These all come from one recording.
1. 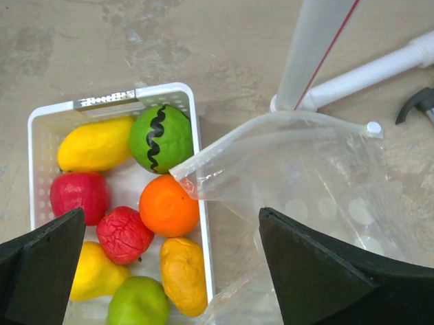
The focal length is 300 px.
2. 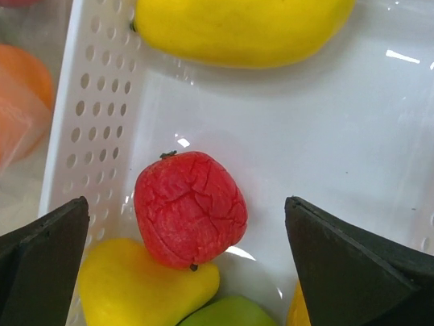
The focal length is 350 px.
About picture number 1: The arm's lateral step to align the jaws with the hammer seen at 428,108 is 279 mm to the right.
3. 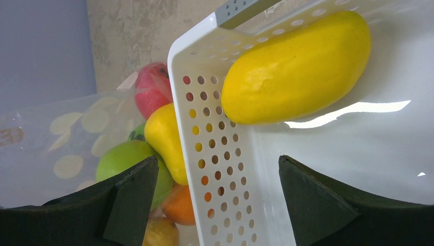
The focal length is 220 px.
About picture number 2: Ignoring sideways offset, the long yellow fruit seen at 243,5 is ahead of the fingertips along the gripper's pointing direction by 89 mm.
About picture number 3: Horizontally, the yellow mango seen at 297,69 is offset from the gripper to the right.
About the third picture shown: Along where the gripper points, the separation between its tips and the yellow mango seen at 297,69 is 47 mm.
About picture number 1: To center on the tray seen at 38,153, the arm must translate left.
